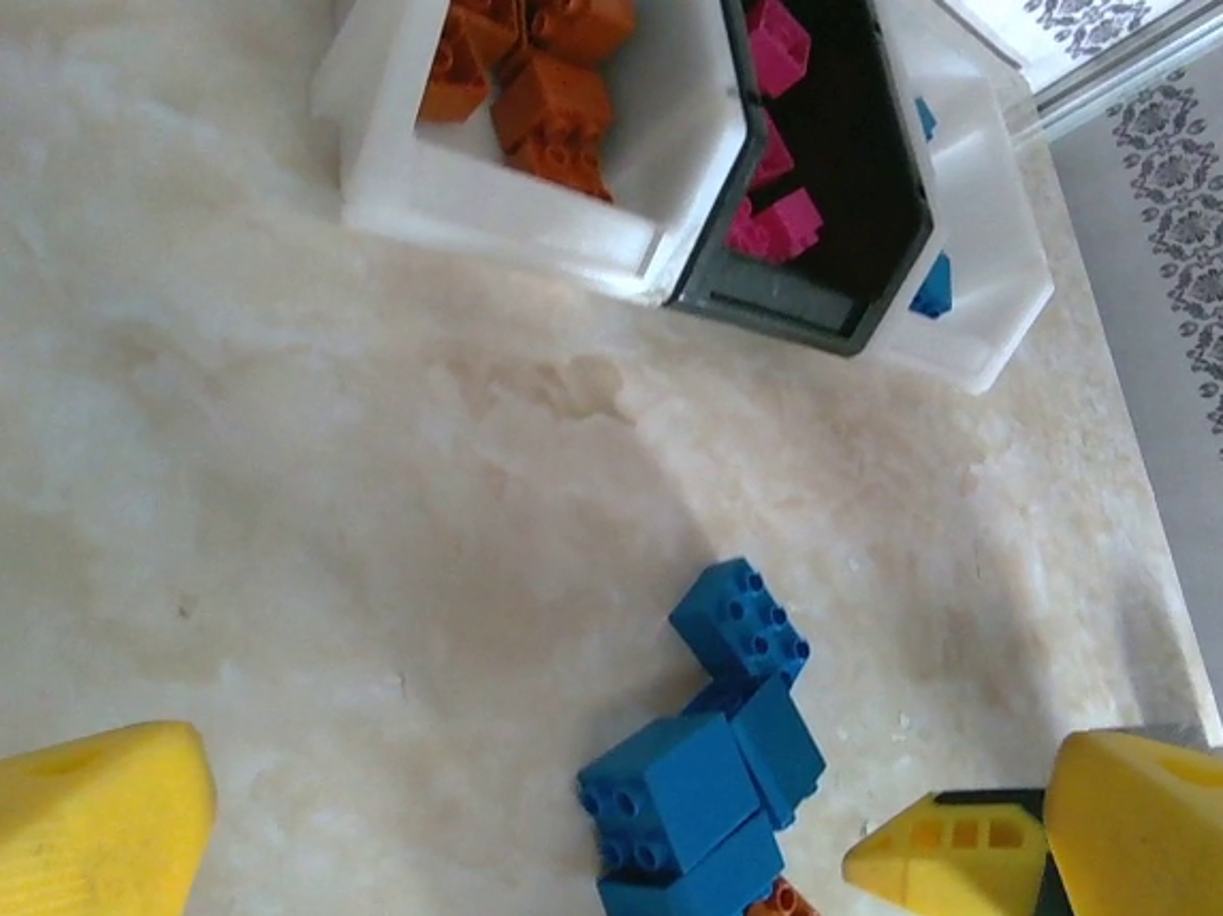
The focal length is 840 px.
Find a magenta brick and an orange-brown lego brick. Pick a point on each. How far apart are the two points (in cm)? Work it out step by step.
Magenta brick: pixel (780, 41), depth ≈ 38.5 cm
Orange-brown lego brick: pixel (558, 99), depth ≈ 29.7 cm
Difference across the image ≈ 11.6 cm
Depth difference = 38.5 − 29.7 = 8.8 cm
Distance = √(difference across the image² + depth difference²) = √(11.6² + 8.8²) = 14.6 cm
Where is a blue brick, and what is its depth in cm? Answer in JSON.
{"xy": [675, 914], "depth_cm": 23.1}
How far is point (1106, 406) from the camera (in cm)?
67.3
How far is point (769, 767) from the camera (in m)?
0.269
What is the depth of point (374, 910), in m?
0.210
